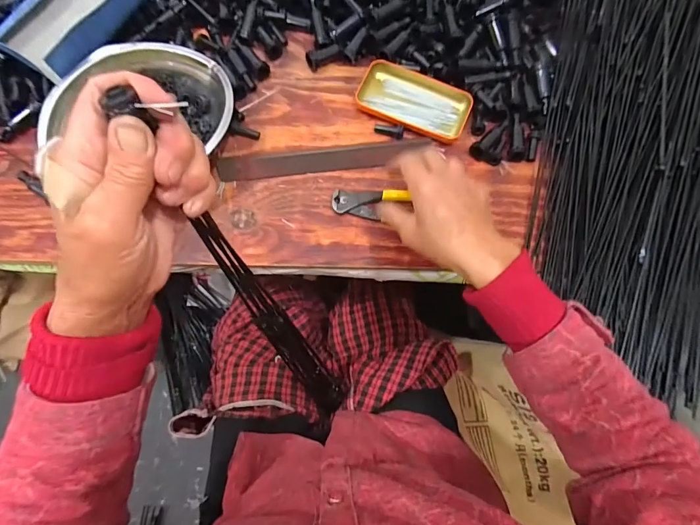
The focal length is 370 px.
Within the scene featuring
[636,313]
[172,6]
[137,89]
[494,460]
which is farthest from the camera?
[494,460]

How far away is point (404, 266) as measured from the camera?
1.463 feet

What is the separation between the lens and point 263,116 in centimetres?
49.5

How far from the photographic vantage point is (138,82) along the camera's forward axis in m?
0.184

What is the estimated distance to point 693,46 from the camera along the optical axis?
0.480m

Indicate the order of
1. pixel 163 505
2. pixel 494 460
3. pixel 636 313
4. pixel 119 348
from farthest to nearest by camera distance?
pixel 163 505 → pixel 494 460 → pixel 636 313 → pixel 119 348

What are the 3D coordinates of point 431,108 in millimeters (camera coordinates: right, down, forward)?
(113, -212, 510)

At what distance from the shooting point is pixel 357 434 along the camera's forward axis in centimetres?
44.4

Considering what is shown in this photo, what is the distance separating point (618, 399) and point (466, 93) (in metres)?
0.395

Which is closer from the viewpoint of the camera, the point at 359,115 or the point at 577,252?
the point at 577,252

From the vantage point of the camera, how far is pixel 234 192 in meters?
0.461

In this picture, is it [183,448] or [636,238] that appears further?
[183,448]

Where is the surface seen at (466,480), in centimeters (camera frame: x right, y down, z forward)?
(13.9, 26.0, 44.1)

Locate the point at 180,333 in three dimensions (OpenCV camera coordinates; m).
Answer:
(-0.498, 0.210, 1.089)

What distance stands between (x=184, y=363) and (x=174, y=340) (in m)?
0.075

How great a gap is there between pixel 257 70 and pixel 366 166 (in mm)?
200

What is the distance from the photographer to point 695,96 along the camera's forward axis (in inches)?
18.20

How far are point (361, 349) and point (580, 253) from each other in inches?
14.08

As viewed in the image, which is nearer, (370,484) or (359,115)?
(370,484)

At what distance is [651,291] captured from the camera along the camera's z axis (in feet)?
1.420

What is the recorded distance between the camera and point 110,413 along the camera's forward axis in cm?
25.0

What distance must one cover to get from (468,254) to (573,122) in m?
0.319

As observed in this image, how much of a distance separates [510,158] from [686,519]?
0.389 m
